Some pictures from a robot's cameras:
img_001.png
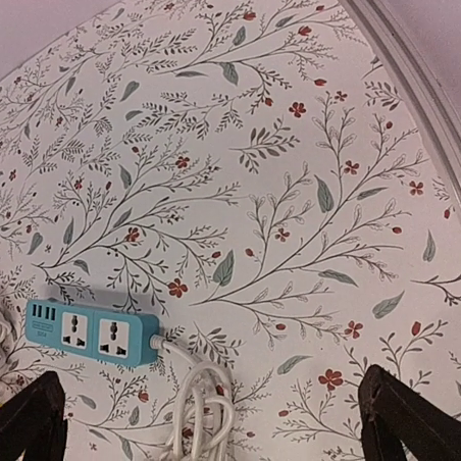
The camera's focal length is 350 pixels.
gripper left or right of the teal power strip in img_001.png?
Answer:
Right.
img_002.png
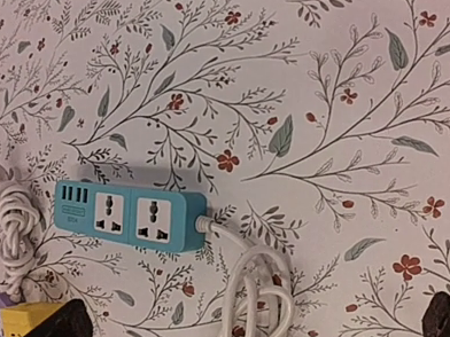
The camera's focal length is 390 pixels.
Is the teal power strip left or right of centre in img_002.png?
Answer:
Left.
